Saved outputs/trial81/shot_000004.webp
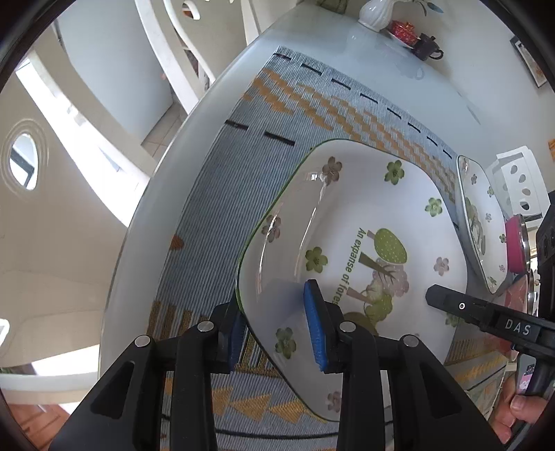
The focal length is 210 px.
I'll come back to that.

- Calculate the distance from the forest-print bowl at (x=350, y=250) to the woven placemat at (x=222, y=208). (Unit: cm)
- Roughly 8.9 cm
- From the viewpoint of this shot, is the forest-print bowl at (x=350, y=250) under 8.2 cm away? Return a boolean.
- False
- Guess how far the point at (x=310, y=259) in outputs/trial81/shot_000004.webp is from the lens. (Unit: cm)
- Roughly 13.0 cm
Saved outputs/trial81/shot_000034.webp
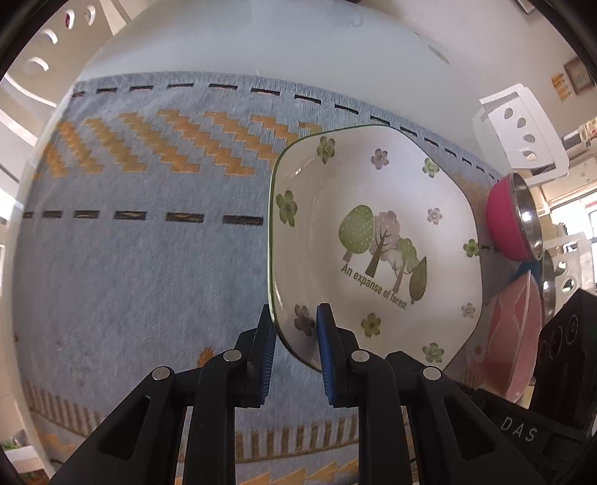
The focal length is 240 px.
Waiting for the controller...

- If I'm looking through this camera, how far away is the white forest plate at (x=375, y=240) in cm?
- Roughly 16.1 cm
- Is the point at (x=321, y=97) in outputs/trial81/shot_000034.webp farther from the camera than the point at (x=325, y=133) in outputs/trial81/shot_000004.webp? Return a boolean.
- True
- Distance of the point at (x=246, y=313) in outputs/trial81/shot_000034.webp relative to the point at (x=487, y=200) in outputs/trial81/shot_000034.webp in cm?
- Roughly 33.5 cm
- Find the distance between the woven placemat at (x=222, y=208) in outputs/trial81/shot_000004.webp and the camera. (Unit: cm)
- Roughly 13.6 cm
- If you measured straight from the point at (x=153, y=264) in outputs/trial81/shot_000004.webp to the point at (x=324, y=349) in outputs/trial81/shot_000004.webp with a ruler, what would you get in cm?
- Roughly 10.8 cm
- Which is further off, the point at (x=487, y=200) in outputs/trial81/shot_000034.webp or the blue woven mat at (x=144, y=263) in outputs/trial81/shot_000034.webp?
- The point at (x=487, y=200) in outputs/trial81/shot_000034.webp
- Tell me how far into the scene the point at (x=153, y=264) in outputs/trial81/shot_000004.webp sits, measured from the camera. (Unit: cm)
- Roughly 11.6 cm
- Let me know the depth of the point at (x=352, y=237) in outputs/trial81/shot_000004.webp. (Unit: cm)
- Roughly 13.8 cm
